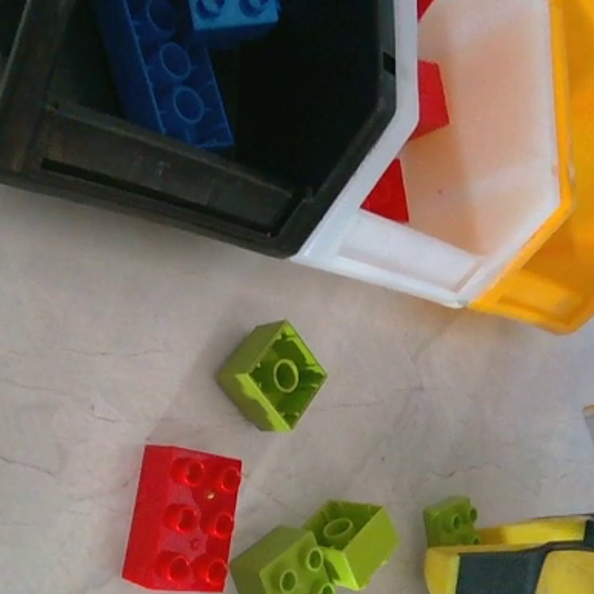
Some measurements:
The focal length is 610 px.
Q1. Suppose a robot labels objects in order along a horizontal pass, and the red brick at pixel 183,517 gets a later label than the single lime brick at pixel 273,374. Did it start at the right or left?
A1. right

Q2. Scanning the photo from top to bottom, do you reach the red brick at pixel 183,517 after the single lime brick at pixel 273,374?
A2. yes

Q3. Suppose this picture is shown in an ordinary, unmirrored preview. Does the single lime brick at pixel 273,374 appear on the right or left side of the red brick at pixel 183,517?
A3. right

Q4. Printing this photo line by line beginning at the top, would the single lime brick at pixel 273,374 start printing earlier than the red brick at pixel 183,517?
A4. yes

